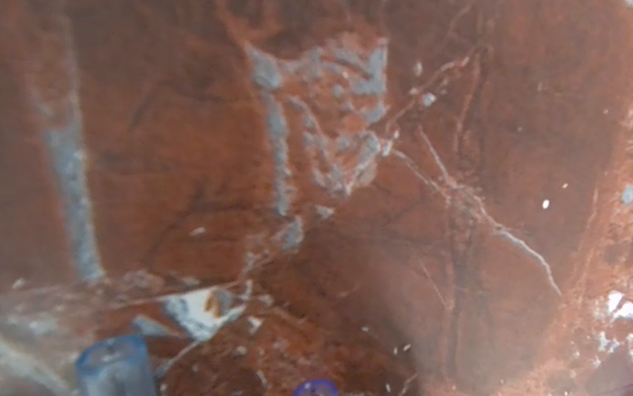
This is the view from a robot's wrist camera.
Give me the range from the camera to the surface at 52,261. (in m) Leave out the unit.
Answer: 0.074
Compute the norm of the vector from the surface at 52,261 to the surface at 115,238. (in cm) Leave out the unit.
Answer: 0.9
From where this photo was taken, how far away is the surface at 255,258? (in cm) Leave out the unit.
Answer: 8.0
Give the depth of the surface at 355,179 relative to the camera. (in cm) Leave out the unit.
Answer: 8.0
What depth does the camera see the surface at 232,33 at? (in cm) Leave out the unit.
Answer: 7.1
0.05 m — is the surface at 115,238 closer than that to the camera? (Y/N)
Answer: N.
